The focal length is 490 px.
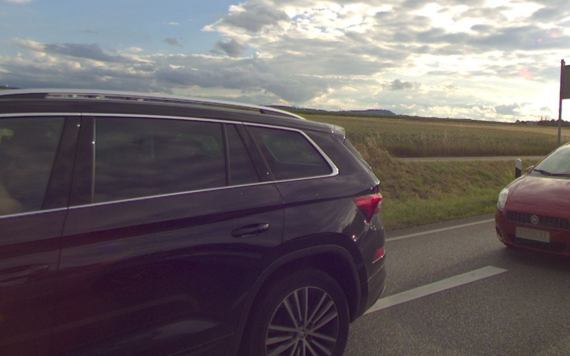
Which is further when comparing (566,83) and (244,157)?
(566,83)

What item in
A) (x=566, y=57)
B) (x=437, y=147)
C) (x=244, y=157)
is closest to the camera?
(x=244, y=157)

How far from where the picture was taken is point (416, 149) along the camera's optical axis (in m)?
20.3

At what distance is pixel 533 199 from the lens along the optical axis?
5509 millimetres

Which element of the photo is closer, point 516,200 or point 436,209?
point 516,200

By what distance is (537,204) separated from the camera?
5381mm

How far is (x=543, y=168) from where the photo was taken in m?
6.55

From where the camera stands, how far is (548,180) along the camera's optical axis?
5.79m

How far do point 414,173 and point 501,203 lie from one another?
825cm

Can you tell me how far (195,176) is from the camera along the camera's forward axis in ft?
8.90

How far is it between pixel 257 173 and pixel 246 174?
0.29 feet

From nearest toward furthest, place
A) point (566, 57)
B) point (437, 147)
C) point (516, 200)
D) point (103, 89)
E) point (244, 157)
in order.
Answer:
point (103, 89)
point (244, 157)
point (516, 200)
point (566, 57)
point (437, 147)

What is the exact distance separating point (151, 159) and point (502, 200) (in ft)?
15.7

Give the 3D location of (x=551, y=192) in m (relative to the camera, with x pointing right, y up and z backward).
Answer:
(3.10, -0.17, -5.46)

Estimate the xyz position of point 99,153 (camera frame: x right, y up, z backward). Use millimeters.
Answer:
(-871, 118, -2431)

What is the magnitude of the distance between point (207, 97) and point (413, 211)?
251 inches

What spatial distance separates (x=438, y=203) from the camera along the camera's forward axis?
10.2 metres

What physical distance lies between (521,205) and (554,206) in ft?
1.28

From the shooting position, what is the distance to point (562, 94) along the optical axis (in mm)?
13933

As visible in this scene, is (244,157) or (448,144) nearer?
(244,157)

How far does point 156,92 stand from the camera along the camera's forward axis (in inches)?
104

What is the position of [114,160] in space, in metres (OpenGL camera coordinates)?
(-0.80, 0.08, -2.42)

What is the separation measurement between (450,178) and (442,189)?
0.98 m
